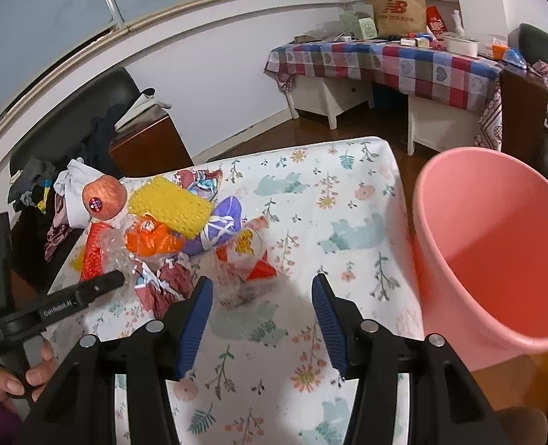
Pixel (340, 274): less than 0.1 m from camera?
No
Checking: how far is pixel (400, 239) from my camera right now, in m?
It's roughly 0.185 m from the lens.
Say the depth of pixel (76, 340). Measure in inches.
Somewhere near 7.6 in.
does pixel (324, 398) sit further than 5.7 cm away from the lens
Yes
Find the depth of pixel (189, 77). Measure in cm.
About 109.8 cm.
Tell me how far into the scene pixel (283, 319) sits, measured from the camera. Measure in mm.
I'd estimate 176 mm.
